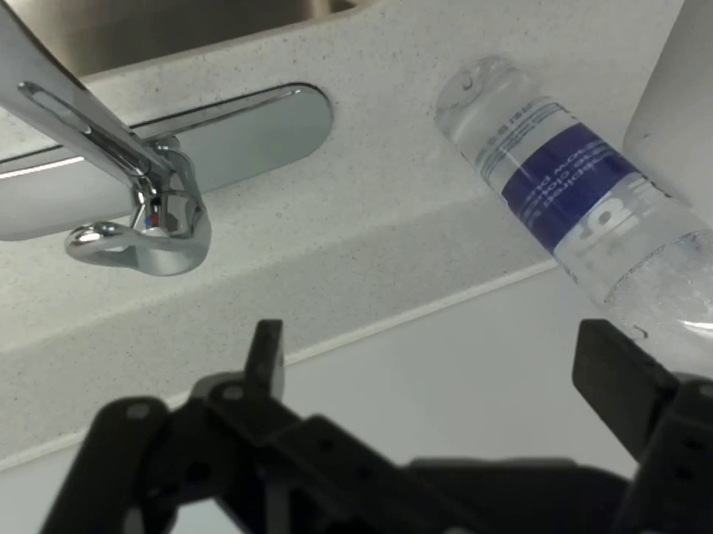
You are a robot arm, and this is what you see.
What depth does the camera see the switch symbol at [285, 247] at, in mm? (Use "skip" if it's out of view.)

skip

what is distance of the pink bottle at [292, 197] to the camera
(Unit: mm)
(Use "skip" if it's out of view.)

skip

Guess how far the surface at [492, 157] is from the lens. (Unit: mm)

407 mm

Where in the image do you see the handle, and how far from the camera (in mm)? (Use "skip" if it's out of view.)

[163, 260], 289 mm

Point to a bottle. (Use "skip" if it's out of view.)

[567, 185]

